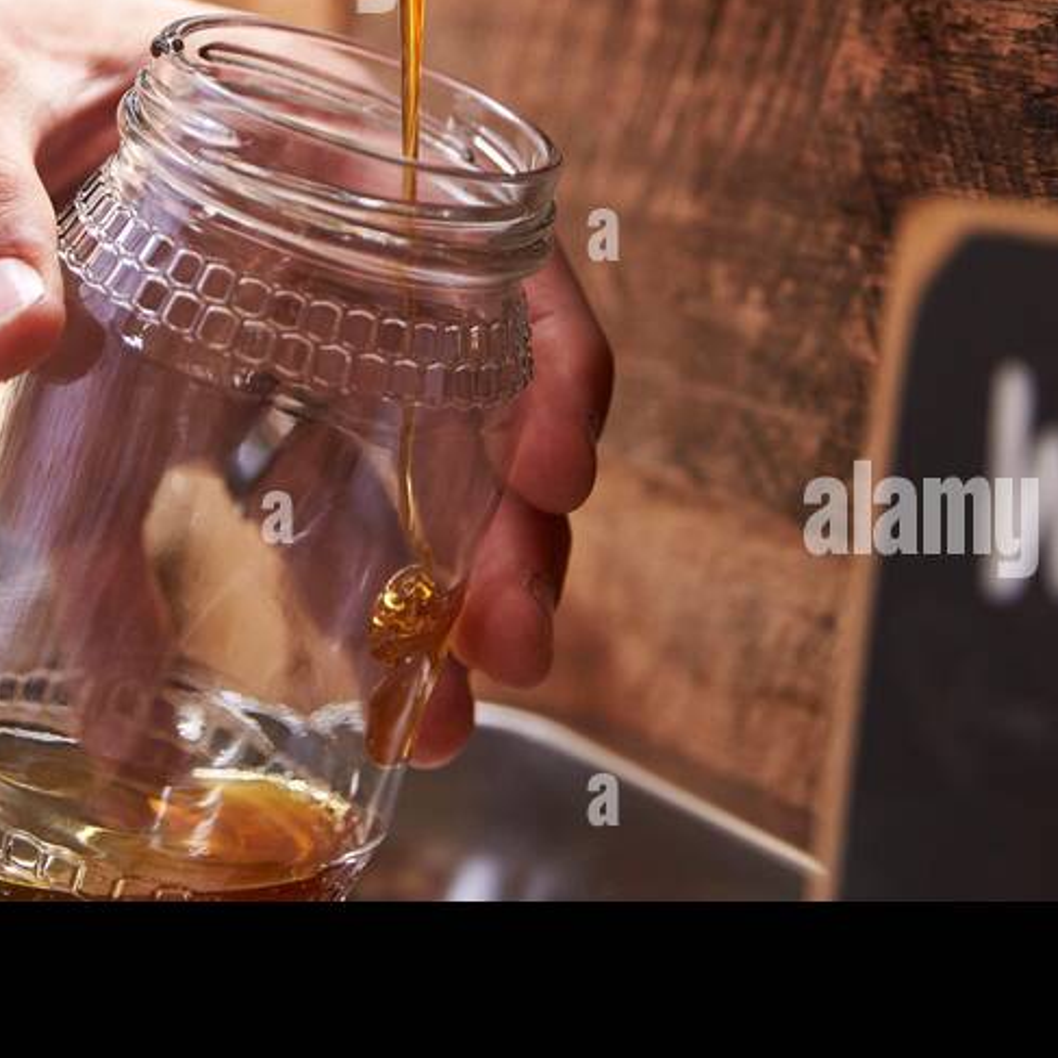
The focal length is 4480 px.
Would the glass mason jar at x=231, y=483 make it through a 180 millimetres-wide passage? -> yes
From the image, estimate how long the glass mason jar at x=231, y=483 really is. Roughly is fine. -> 137 millimetres
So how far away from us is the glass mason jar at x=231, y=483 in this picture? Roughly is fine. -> 688 millimetres
